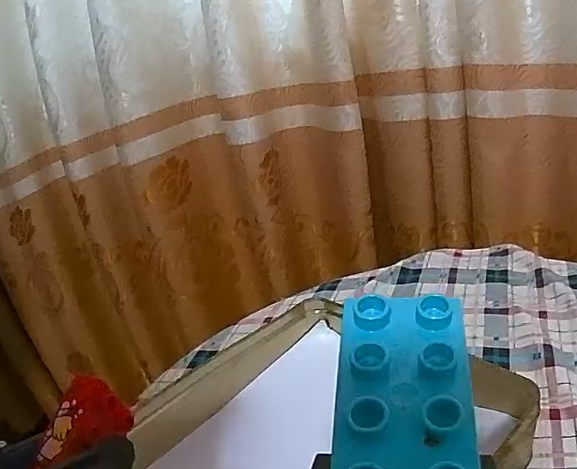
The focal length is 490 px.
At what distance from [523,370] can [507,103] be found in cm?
34.7

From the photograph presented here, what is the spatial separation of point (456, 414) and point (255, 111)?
59.2 cm

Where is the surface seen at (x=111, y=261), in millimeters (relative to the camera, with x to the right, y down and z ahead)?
(-323, 35, 849)

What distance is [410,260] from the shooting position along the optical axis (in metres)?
0.462

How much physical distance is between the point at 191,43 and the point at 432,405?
2.411 feet

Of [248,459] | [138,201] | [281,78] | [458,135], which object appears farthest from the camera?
[138,201]

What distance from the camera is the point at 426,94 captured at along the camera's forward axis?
0.570m

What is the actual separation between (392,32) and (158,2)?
1.194 ft

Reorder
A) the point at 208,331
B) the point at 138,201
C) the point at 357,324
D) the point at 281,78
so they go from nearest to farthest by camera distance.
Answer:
1. the point at 357,324
2. the point at 281,78
3. the point at 138,201
4. the point at 208,331

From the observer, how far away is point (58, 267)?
93.9cm

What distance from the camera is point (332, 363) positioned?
1.145 feet

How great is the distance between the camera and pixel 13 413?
123.4 cm

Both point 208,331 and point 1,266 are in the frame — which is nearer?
point 208,331

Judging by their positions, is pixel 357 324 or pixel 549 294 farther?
pixel 549 294

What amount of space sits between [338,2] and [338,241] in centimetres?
33.7

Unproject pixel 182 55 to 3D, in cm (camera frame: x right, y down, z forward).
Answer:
(-17.4, -28.4, 72.2)

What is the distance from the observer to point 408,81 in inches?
22.49

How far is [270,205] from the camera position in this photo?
0.684 m

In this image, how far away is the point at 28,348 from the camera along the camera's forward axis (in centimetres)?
107.6

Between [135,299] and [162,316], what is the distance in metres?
0.061

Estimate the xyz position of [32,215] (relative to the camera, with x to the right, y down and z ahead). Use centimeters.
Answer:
(-52.2, -6.5, 89.9)

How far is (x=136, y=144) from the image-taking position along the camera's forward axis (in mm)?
719

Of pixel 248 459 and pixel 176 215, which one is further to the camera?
pixel 176 215
